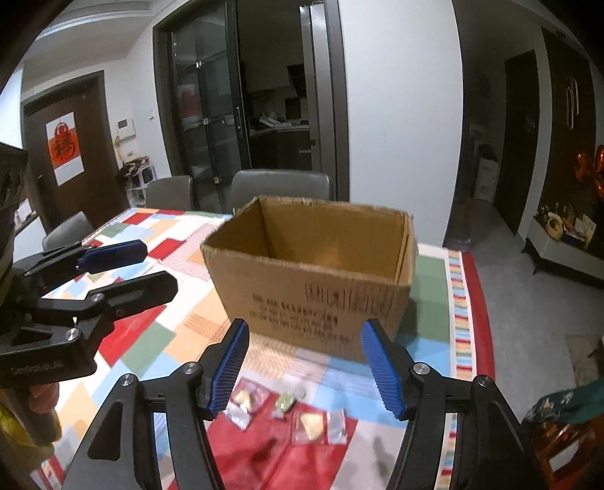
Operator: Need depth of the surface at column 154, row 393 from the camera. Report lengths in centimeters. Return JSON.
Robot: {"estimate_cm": 5.9}
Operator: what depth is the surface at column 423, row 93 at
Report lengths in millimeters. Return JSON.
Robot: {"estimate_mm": 834}
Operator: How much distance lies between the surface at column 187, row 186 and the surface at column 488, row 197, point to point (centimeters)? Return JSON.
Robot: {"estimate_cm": 346.0}
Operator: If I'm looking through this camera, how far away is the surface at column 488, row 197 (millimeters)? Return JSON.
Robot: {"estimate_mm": 2423}
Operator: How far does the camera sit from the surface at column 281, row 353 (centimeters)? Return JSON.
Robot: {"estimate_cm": 29.2}
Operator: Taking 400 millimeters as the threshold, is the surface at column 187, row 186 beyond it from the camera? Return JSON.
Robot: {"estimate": true}
